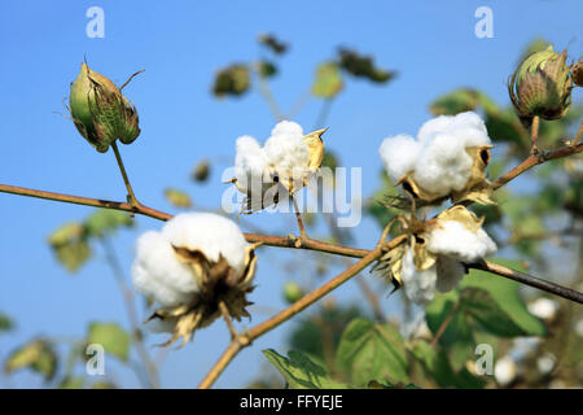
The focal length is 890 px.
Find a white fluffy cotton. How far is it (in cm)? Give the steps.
Location: (165, 260)
Edge pixels: (134, 284), (236, 225)
Size in the image = √((236 - 134)² + (284 - 225)²) = 118 px
Physical size ≈ 5.5 cm
Distance = focal length × physical size / size in the image = 890 × 5.5 / 118 = 41.5 cm
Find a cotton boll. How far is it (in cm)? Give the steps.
Location: (207, 236)
Edge pixels: (167, 222), (244, 249)
Size in the image = √((244 - 167)² + (249 - 222)²) = 82 px
Physical size ≈ 3.8 cm
Distance = focal length × physical size / size in the image = 890 × 3.8 / 82 = 41.2 cm
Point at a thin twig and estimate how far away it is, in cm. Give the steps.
Location: (284, 317)
Edge pixels: (198, 385), (380, 249)
Size in the image = √((380 - 198)² + (385 - 249)²) = 227 px
Physical size ≈ 10.0 cm
Distance = focal length × physical size / size in the image = 890 × 10.0 / 227 = 39.2 cm
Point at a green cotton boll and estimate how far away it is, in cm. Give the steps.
Location: (101, 110)
Edge pixels: (78, 75), (123, 143)
Size in the image = √((123 - 78)² + (143 - 75)²) = 82 px
Physical size ≈ 4.5 cm
Distance = focal length × physical size / size in the image = 890 × 4.5 / 82 = 48.8 cm
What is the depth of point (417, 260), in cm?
43.9
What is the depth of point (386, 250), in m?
0.44
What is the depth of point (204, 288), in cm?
41.5
